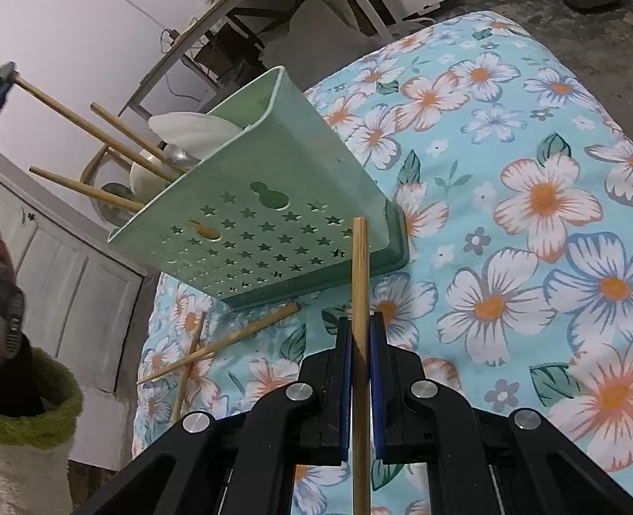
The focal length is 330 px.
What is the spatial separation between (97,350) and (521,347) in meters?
2.120

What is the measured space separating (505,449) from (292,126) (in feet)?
0.478

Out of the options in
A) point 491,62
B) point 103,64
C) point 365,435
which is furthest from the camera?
point 103,64

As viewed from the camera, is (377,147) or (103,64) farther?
(103,64)

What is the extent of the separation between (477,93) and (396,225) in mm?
136

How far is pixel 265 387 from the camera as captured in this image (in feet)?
0.793

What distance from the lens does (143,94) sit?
122.2 centimetres

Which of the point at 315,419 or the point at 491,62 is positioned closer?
the point at 315,419

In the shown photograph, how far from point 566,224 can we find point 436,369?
111 mm

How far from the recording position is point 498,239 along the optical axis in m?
0.177

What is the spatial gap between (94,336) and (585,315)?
2.158 meters

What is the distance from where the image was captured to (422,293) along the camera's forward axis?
198mm

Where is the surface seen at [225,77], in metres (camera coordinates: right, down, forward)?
(-0.498, -0.921, 1.524)

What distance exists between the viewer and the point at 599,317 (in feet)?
0.392

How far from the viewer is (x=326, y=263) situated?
23.4cm

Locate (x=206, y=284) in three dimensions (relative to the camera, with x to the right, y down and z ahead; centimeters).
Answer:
(-9.5, 2.3, 27.8)

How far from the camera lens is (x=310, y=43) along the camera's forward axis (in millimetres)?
1374

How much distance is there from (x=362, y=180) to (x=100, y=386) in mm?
2064

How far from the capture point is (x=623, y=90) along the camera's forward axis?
0.554 meters

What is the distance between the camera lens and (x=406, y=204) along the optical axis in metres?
0.237

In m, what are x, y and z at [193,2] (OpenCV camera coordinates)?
(-1.007, -1.884, 1.857)

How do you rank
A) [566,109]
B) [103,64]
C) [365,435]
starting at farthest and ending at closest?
1. [103,64]
2. [566,109]
3. [365,435]

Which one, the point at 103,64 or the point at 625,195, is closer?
the point at 625,195
